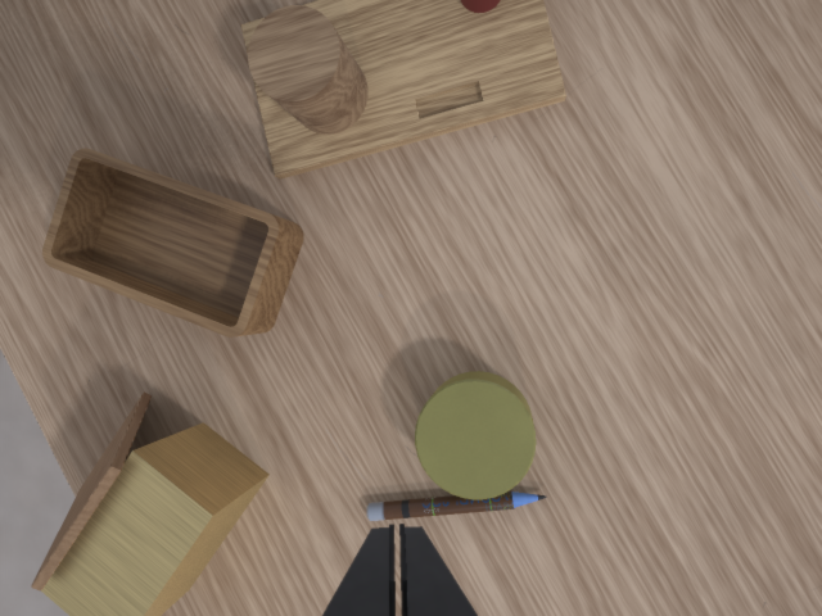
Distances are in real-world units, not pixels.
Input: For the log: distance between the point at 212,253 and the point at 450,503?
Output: 17.0 centimeters.
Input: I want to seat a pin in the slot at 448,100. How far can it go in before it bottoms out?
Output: 0.4 centimeters.
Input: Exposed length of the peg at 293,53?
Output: 5.0 centimeters.
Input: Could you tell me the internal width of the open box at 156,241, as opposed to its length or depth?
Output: 5.0 centimeters.
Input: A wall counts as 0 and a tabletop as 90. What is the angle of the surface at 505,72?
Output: 90 deg.
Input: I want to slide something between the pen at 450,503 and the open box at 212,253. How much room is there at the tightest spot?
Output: 9.9 centimeters.
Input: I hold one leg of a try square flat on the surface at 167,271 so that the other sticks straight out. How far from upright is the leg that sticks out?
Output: 0 deg.
